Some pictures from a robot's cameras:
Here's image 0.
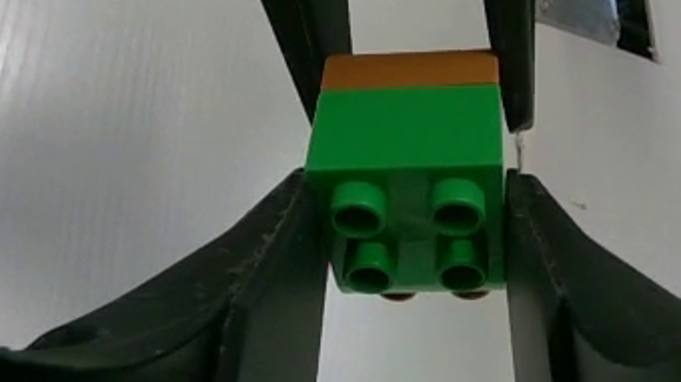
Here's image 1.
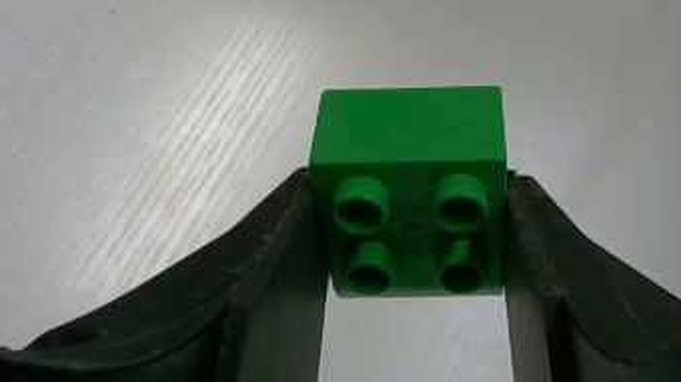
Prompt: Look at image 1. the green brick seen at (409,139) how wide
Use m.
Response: 0.031 metres

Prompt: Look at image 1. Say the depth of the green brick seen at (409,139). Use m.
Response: 0.129 metres

